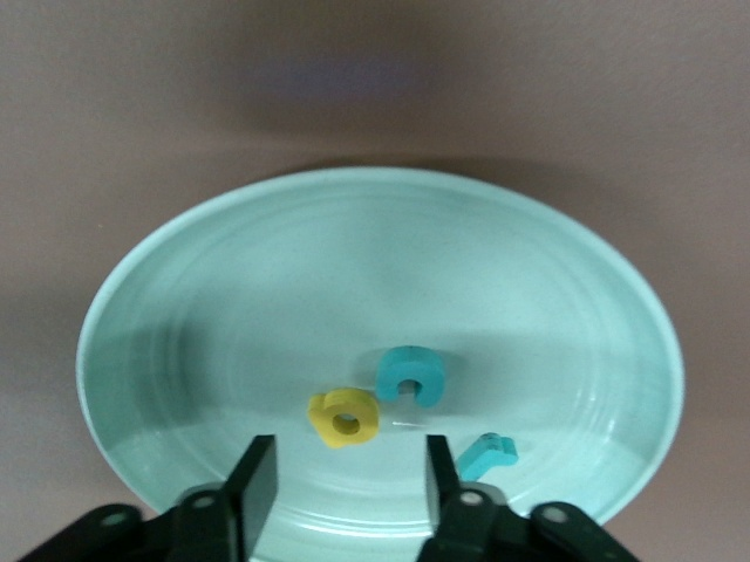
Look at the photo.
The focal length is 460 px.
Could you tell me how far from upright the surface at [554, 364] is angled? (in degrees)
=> 85
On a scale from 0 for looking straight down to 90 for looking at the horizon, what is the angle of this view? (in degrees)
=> 32
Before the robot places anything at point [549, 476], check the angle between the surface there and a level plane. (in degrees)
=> 25
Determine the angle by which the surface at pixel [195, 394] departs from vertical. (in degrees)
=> 73
